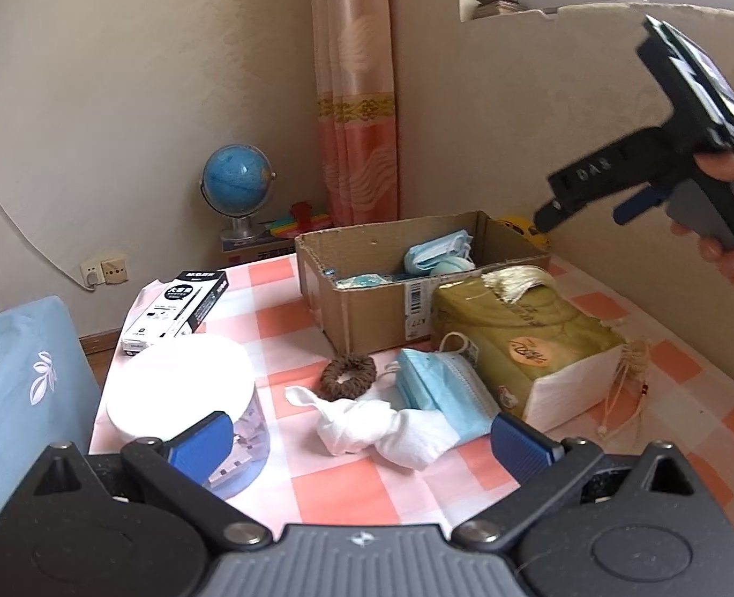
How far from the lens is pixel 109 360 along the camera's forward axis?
120.9 cm

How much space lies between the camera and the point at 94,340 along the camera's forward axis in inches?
48.06

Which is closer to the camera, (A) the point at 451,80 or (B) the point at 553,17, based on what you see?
(B) the point at 553,17

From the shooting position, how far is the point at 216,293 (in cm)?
44.4

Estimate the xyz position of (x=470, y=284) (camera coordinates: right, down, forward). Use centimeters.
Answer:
(8.6, -1.2, 32.7)

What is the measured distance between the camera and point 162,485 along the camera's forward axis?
0.067m

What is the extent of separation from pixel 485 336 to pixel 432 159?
64.0 cm

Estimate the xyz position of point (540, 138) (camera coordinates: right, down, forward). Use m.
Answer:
(0.251, -0.234, 0.507)

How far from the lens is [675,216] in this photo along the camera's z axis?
0.203 meters

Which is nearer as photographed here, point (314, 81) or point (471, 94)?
point (471, 94)

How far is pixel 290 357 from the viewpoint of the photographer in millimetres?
351

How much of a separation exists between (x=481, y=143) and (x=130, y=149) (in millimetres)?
1027

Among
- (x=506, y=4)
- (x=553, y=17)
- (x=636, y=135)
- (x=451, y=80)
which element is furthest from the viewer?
(x=451, y=80)

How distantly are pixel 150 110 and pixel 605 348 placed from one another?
50.37 inches

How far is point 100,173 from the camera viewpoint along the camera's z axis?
1.014 m

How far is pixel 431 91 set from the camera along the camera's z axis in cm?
75.1

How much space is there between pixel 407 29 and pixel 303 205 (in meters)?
0.692

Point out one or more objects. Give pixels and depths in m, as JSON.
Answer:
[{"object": "bench", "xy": [410, 491], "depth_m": 0.224}]
